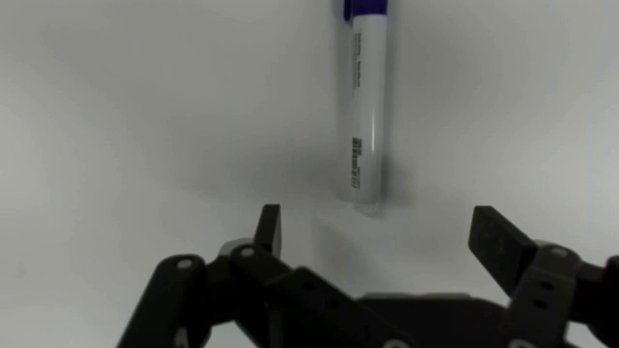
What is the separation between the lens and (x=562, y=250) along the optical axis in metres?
0.115

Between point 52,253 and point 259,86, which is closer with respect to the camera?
point 259,86

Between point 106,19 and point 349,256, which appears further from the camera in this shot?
point 349,256

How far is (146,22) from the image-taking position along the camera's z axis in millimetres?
173

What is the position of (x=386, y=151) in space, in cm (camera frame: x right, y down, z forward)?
(4.0, -1.3, 19.0)

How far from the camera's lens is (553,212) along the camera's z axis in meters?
0.199

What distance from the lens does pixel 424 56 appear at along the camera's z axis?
17.7 centimetres

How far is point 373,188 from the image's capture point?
183mm

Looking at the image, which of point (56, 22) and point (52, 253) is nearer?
point (56, 22)

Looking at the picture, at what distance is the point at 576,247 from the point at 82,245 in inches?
11.22

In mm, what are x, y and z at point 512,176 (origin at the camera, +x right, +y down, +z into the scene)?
(110, 0, 193)

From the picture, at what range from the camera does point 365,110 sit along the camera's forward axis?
6.73 inches

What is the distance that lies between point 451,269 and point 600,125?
10.9cm

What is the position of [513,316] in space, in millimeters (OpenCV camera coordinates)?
(45, 31, 78)

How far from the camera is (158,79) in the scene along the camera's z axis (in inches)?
7.08

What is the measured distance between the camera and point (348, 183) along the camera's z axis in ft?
0.638

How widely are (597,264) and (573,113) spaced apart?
0.304ft

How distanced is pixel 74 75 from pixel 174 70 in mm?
51

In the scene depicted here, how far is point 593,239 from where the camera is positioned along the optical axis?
20.3 centimetres

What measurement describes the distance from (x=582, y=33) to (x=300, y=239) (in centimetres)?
17.7

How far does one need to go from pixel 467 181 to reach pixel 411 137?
0.041m
